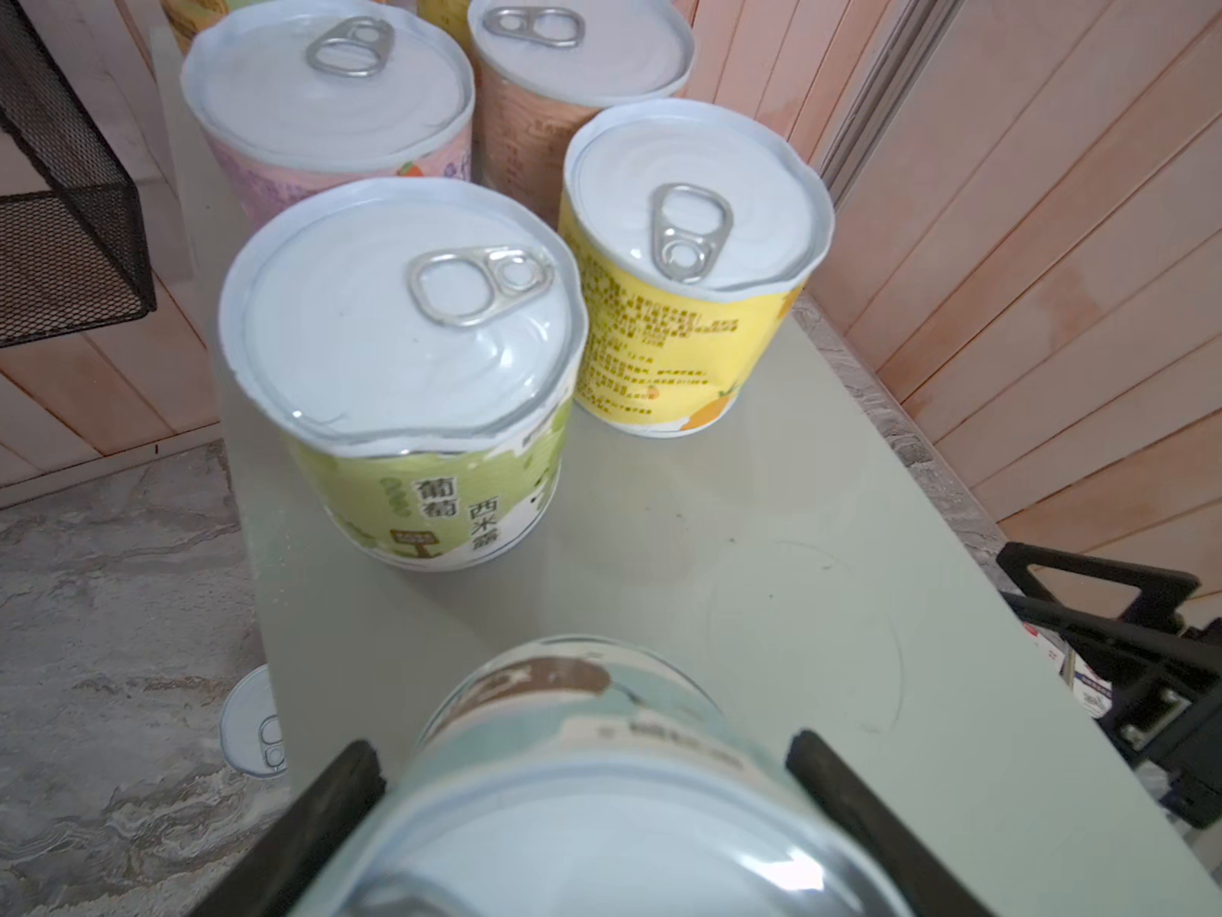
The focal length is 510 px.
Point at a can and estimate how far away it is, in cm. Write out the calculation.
Position in the image: (329, 90)
Opposite edges: (203, 128), (471, 66)
Span in the image = sqrt((471 - 203)^2 + (128 - 66)^2) = 275 px
Real span ≈ 7.4 cm
Distance = focal length * real span / span in the image = 510 * 7.4 / 275 = 13.7 cm
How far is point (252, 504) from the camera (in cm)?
14.9
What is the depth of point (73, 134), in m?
0.27
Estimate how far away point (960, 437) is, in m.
0.68
